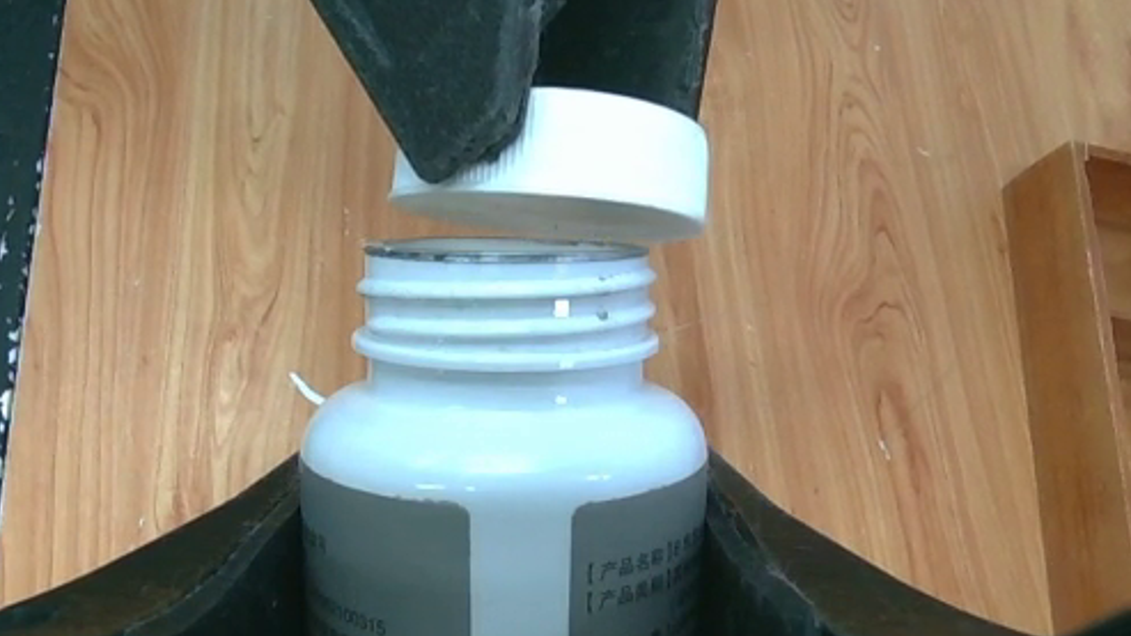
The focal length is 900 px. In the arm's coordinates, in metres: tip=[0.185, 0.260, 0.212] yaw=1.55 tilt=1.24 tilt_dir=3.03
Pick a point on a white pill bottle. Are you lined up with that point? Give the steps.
White pill bottle: pixel (508, 483)
Going straight down, the gripper lands at: (512, 456)
Offset right in the picture ≈ -0.013 m
Offset up in the picture ≈ -0.016 m
Picture right, in the arm's axes = (cos(yaw), sin(yaw)) = (cos(1.55), sin(1.55)) = (0.021, 1.000)
Picture up, in the arm's axes = (-sin(yaw), cos(yaw)) = (-1.000, 0.021)
Move = offset right × picture right + offset up × picture up = -0.013 × (0.021, 1.000) + (-0.016) × (-1.000, 0.021) = (0.016, -0.013) m
New position = tip + move = (0.185, 0.260) + (0.016, -0.013) = (0.201, 0.247) m
Distance to move = √(0.016² + (-0.013)²) = 0.021 m
Lined up (within 0.02 m)? 0.021 ≥ 0.02, so no
